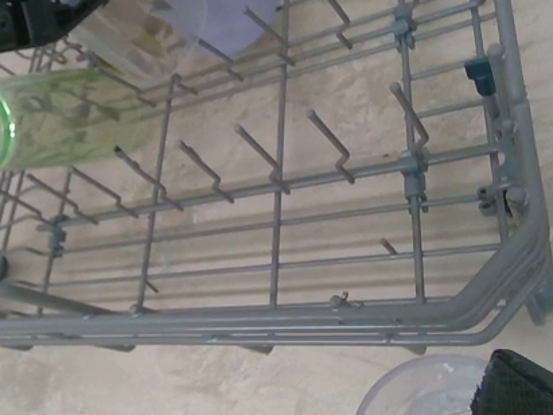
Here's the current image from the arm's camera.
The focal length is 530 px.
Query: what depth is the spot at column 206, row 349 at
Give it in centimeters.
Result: around 37.8 cm
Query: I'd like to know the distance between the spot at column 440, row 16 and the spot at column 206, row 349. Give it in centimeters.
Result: around 28.4 cm
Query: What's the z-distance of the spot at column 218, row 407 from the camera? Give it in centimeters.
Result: around 35.7 cm
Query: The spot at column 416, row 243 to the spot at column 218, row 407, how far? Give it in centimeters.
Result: around 17.0 cm
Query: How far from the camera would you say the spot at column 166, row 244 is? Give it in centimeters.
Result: around 43.2 cm
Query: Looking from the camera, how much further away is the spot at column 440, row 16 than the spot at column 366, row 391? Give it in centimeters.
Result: around 5.3 cm
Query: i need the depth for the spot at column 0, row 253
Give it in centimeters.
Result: around 50.3 cm
